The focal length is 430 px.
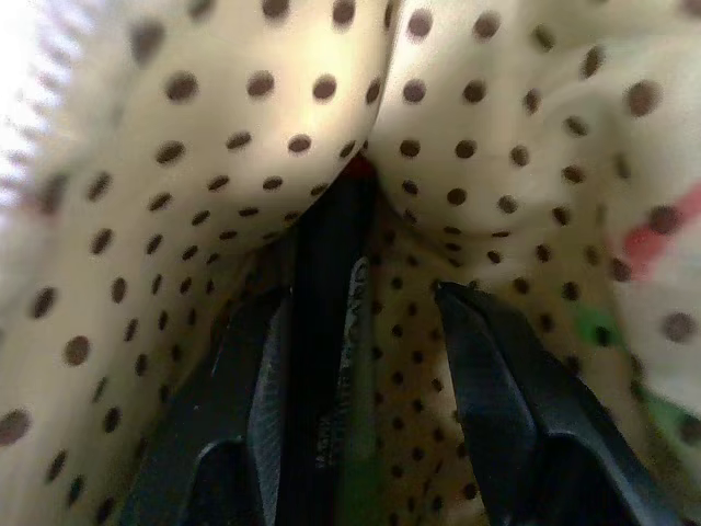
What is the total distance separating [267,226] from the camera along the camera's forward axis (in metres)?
0.094

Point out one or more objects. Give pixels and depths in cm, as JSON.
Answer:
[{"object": "markers", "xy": [334, 362], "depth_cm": 10.3}]

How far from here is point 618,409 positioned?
76 mm

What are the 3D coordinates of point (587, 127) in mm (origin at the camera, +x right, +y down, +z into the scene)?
(39, -22, 69)

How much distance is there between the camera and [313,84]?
68 mm

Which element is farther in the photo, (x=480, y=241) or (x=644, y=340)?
(x=480, y=241)

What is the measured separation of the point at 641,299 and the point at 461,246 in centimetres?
4.2

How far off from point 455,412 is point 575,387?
0.039m

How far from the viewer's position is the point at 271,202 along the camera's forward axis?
8.4 centimetres

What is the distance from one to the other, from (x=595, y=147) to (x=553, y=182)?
0.011 m

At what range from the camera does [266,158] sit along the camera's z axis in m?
0.073

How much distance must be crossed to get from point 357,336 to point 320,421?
0.072 ft

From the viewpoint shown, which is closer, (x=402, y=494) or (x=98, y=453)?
(x=98, y=453)

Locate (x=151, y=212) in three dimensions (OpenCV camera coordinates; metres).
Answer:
(-0.030, -0.008, 0.067)

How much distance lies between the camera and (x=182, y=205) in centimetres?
7.1

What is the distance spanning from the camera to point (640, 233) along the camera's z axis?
63 millimetres

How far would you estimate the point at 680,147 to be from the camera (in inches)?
2.25

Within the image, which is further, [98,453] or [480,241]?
[480,241]
